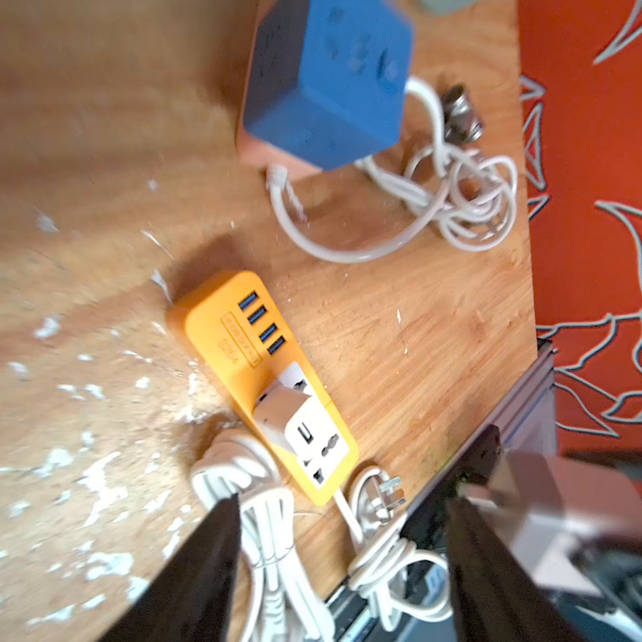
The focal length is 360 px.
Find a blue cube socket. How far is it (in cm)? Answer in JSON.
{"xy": [323, 105], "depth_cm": 15.5}
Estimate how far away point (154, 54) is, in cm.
18.7
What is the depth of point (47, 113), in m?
0.162
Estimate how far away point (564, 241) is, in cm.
52.8
